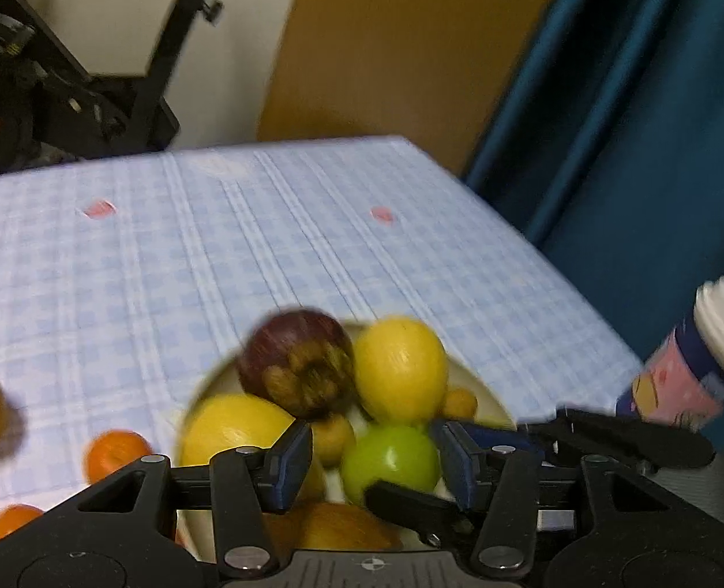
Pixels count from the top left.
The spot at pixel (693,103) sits 31cm from the camera.
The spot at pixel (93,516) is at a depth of 6cm.
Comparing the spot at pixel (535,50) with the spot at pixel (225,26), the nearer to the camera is the spot at pixel (535,50).
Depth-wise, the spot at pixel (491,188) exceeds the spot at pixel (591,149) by 16cm.
